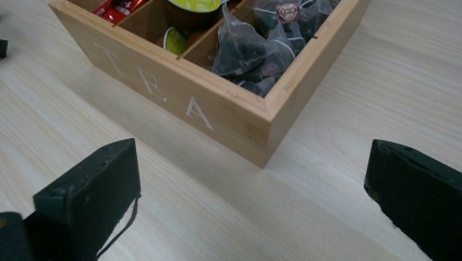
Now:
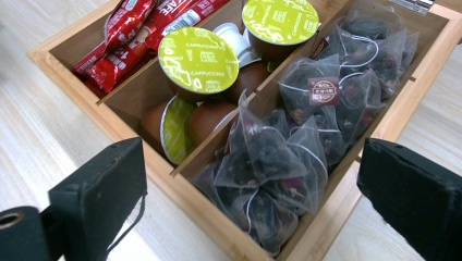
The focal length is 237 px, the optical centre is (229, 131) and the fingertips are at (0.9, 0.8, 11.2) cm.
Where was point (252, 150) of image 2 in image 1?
[236, 37]
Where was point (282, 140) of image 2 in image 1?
[258, 36]
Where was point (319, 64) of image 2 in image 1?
out of view
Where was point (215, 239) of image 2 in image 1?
[212, 90]
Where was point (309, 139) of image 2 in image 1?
[280, 36]
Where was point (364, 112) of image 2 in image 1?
[318, 18]
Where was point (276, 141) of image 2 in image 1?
[254, 36]
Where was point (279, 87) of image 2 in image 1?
[253, 12]
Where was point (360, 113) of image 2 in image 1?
[315, 20]
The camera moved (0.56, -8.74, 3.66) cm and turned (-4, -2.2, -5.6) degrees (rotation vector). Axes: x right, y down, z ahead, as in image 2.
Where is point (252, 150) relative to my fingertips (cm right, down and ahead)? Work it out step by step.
Match in image 1: (236, 37)
Lens distortion: small
Without the rotation = (236, 37) rotated by (4, 2.2, 5.6) degrees = (256, 19)
Disparity in y = 19 − 150 = -131 px
Pixels from centre = 19 − 131 = -112 px
Depth = (focal length × move down − pixels from centre × move ahead) ÷ disparity = (237 × (-8.74) − (-112) × 3.66) ÷ (-131) = (-2071.38 − (-409.92)) ÷ (-131) = -1661.46 ÷ (-131) = 12.7 cm
Right of the camera = (x − centre x) × depth ÷ focal length = (252 − 229) × 12.7 ÷ 237 = 1.2 cm
Down from the camera = (y − centre y) × depth ÷ focal length = (150 − 131) × 12.7 ÷ 237 = 1.0 cm
Offset = (right, down, depth) − fingertips = (1.2, 1.0, 12.7) − (0.9, 0.8, 11.2) = (0.3, 0.2, 1.5) cm
If I closed now, would that point be between the fingertips? maybe
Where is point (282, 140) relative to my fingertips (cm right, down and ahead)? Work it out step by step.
Match in image 1: (258, 36)
Lens distortion: small
Without the rotation = (258, 36) rotated by (4, 2.2, 5.6) degrees = (279, 19)
Disparity in y = 19 − 140 = -121 px
Pixels from centre = 19 − 131 = -112 px
Depth = (focal length × move down − pixels from centre × move ahead) ÷ disparity = (237 × (-8.74) − (-112) × 3.66) ÷ (-121) = (-2071.38 − (-409.92)) ÷ (-121) = -1661.46 ÷ (-121) = 13.7 cm
Right of the camera = (x − centre x) × depth ÷ focal length = (282 − 229) × 13.7 ÷ 237 = 3.1 cm
Down from the camera = (y − centre y) × depth ÷ focal length = (140 − 131) × 13.7 ÷ 237 = 0.5 cm
Offset = (right, down, depth) − fingertips = (3.1, 0.5, 13.7) − (0.9, 0.8, 11.2) = (2.2, -0.3, 2.5) cm
If I closed now, would that point be between the fingertips? no
